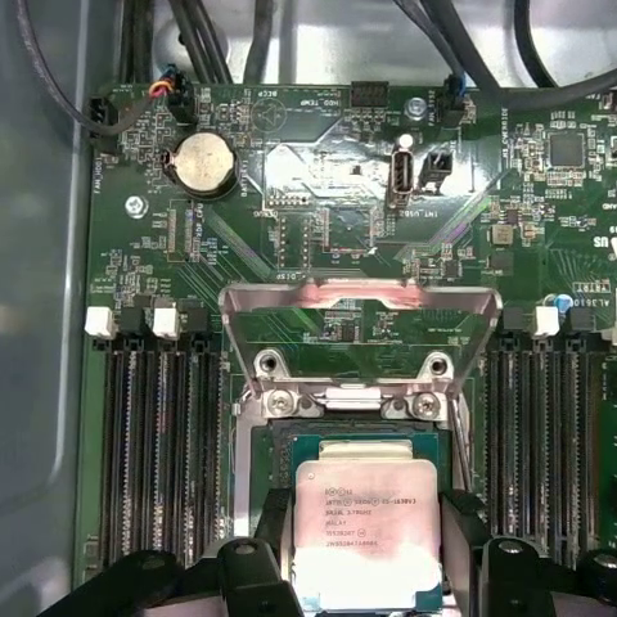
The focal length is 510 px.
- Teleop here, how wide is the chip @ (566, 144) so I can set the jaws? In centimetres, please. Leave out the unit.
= 1.2
